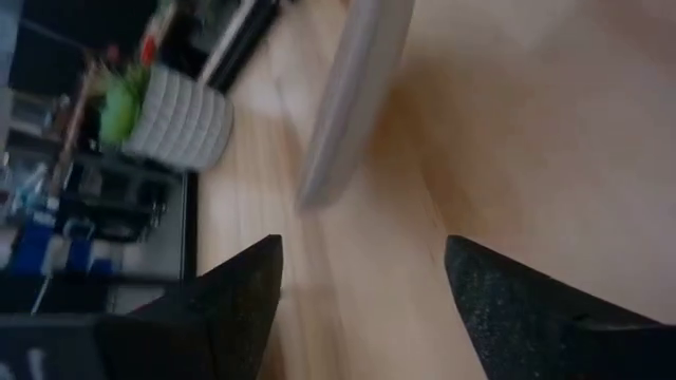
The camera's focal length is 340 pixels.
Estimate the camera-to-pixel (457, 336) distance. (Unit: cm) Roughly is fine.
19
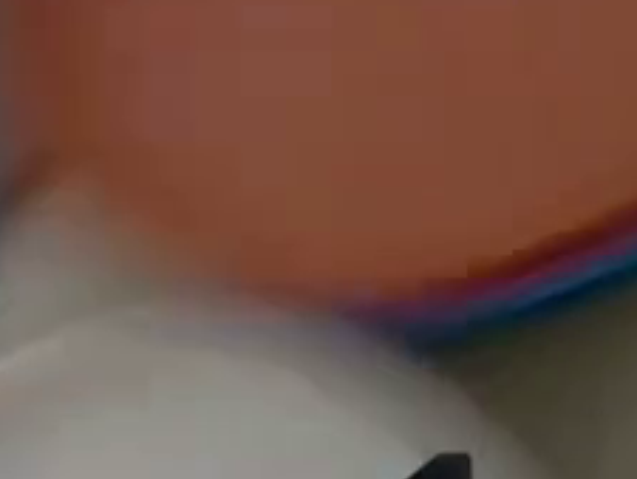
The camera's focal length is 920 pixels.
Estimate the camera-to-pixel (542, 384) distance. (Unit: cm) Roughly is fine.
22
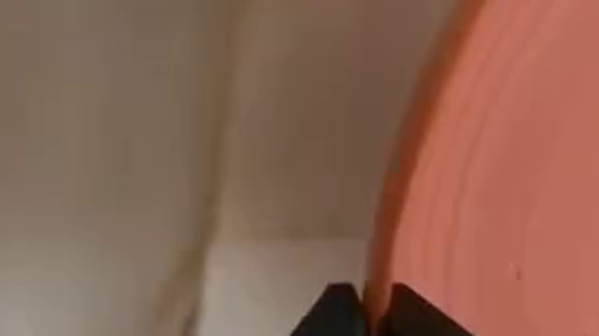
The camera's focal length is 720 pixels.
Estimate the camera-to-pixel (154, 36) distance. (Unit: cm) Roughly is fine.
11
